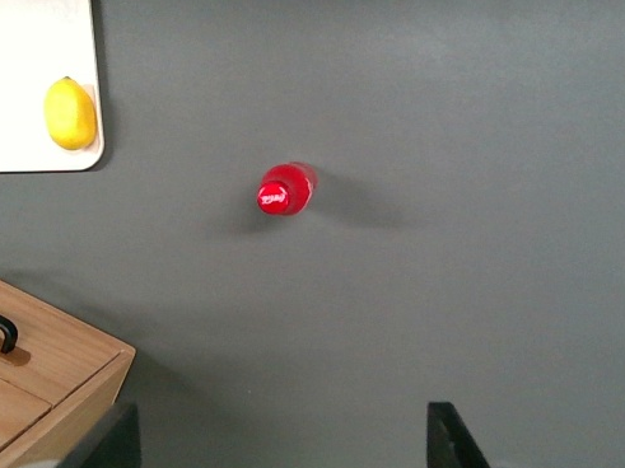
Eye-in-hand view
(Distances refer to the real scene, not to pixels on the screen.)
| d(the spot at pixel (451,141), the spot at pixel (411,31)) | 13.5 cm |
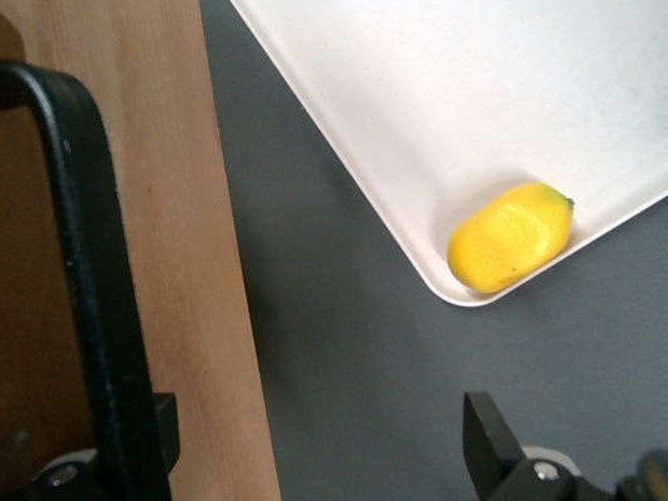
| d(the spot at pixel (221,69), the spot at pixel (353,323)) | 23.5 cm |
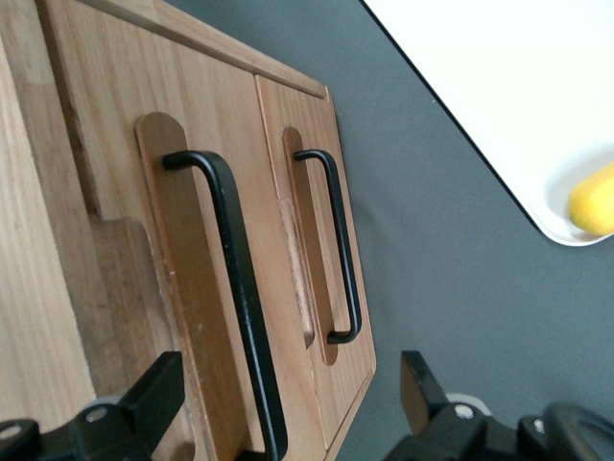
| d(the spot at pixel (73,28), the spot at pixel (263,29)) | 33.4 cm |
